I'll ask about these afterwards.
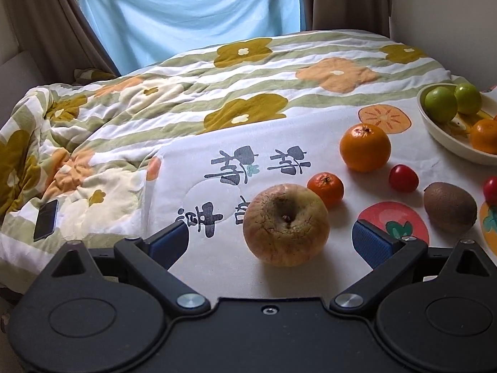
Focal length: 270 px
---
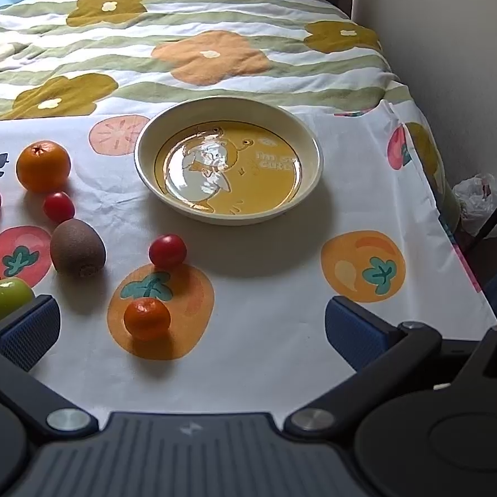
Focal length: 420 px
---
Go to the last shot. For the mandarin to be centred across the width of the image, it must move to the right.
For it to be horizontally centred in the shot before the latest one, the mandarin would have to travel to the left.
